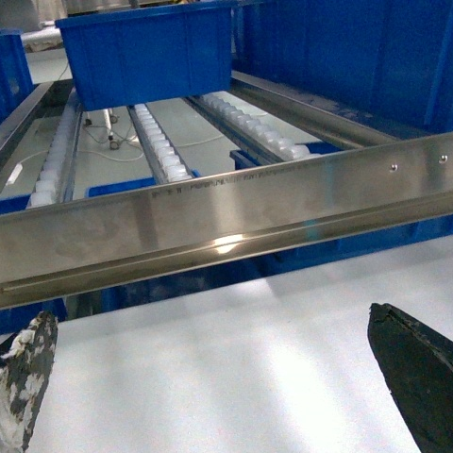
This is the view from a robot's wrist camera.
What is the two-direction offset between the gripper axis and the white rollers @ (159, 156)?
Left by 3.5 centimeters and down by 9.5 centimeters.
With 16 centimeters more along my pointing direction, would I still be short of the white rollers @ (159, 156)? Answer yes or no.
Yes.
